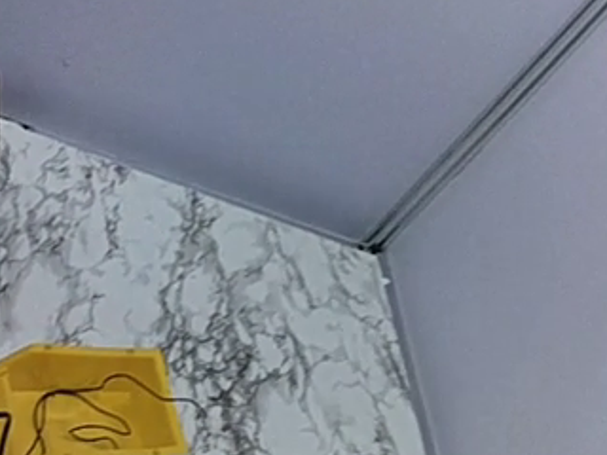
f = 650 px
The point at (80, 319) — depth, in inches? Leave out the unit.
28.6
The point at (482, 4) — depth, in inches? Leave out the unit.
35.3
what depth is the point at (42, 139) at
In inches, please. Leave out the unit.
34.7
